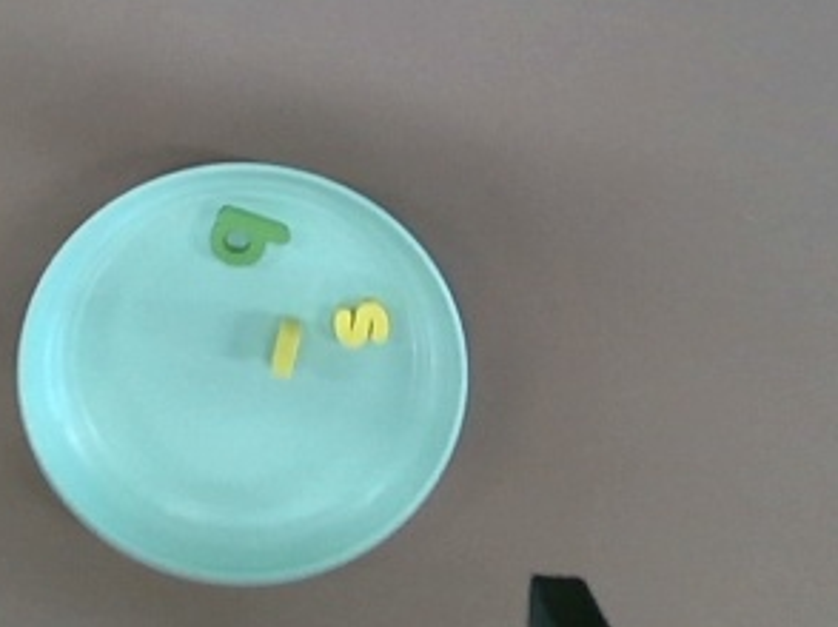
[request] How much distance separates the camera from the blue plate (cm)?
[reply] About 51.4 centimeters.
[request] Determine the physical width of the blue plate. [cm]
[reply] 19.5 centimeters
